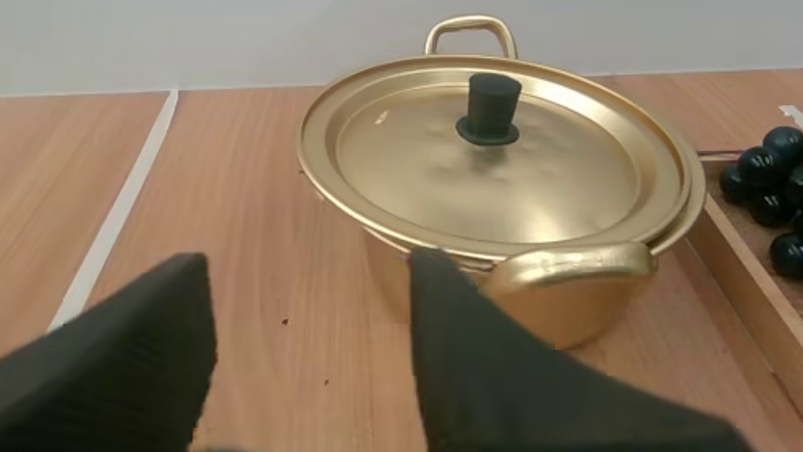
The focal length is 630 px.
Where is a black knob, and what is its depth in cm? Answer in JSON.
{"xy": [489, 104], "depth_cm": 26.7}
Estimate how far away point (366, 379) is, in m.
0.266
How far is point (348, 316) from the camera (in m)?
0.296
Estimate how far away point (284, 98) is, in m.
0.482
